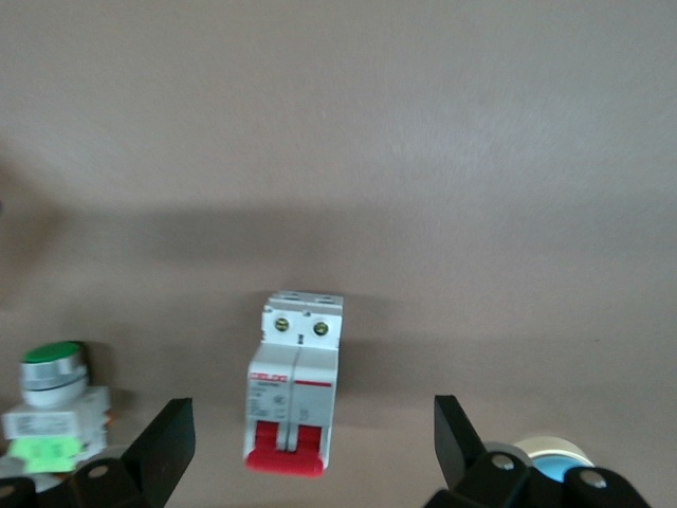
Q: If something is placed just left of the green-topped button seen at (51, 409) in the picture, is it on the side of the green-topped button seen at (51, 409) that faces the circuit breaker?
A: no
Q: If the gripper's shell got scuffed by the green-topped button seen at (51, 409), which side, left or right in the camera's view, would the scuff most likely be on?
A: left
